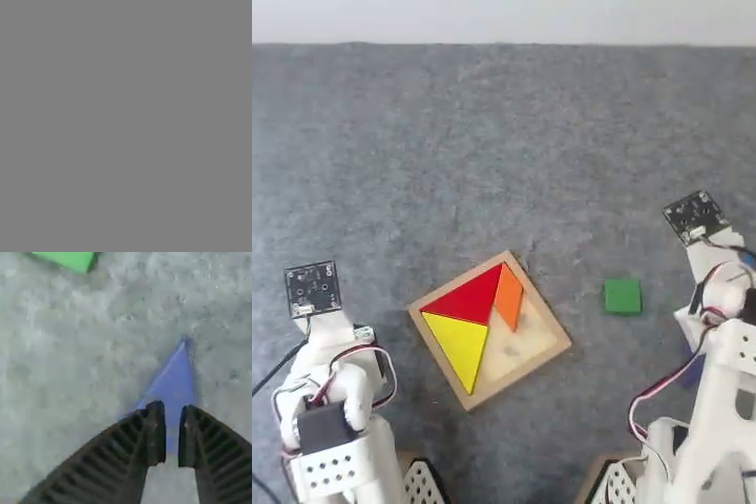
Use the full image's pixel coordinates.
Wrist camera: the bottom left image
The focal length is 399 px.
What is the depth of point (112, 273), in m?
0.17
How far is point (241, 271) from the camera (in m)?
0.18
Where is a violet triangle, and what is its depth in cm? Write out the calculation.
Pixel: (176, 377)
Edge pixels: (148, 385), (195, 401)
Apparent size = sqrt((195 - 148)**2 + (401 - 385)**2) = 50 px
Real size ~ 2.4 cm
Depth = focal length * real size / apparent size = 399 * 2.4 / 50 = 19.2 cm
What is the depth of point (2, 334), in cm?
17.1
